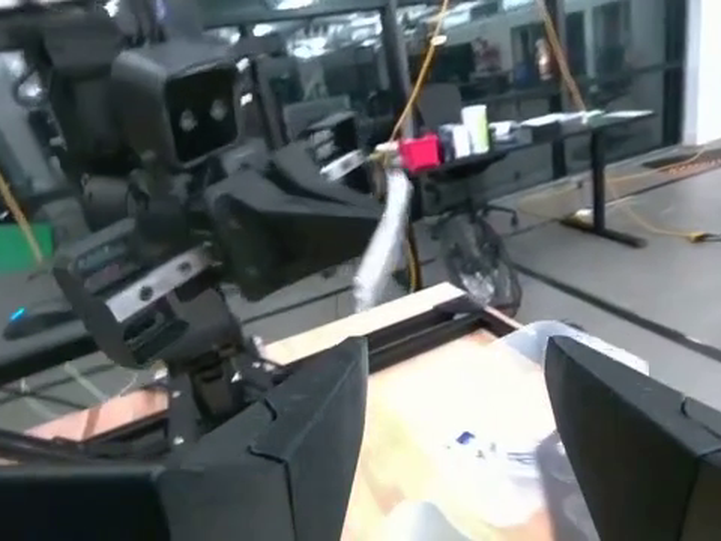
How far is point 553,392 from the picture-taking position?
96mm

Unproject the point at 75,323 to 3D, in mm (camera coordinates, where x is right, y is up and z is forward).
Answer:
(-494, -94, 905)

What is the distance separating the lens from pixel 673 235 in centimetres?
301.2

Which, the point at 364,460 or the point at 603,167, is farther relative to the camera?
the point at 603,167

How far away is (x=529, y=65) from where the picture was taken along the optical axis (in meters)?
4.045

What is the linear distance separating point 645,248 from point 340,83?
255.1 cm

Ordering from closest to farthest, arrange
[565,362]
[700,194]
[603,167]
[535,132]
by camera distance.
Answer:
[565,362] < [535,132] < [603,167] < [700,194]

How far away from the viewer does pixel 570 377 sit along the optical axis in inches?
3.42

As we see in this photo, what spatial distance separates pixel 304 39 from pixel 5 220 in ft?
7.608

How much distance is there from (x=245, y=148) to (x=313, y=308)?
276.0 cm

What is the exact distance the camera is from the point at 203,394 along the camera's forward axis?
0.594 meters

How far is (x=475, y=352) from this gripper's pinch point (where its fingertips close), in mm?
571

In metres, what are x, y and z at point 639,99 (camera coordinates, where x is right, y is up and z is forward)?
(2.745, 1.687, 4.461)

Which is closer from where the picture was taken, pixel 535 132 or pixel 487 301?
pixel 487 301

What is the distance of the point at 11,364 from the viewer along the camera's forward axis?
2.693 ft

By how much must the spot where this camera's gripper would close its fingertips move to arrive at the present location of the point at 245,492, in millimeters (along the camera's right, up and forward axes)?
(-35, -3, -58)

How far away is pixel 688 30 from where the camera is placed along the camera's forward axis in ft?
14.029

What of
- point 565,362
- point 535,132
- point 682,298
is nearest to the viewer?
point 565,362

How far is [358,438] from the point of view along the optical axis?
0.096 metres

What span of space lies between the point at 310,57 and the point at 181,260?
12.761 feet

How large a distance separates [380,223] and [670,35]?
217.52 inches

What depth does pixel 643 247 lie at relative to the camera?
2.950 m

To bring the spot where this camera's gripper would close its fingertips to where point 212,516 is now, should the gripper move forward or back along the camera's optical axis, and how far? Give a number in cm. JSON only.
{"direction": "back", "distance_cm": 6.4}

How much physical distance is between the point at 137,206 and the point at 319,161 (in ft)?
0.342

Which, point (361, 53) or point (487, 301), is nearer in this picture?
point (487, 301)

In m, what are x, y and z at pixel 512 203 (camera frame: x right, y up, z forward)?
(1.443, 0.631, 4.436)

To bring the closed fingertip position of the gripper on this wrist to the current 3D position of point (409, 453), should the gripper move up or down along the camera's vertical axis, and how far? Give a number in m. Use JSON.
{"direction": "down", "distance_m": 0.173}
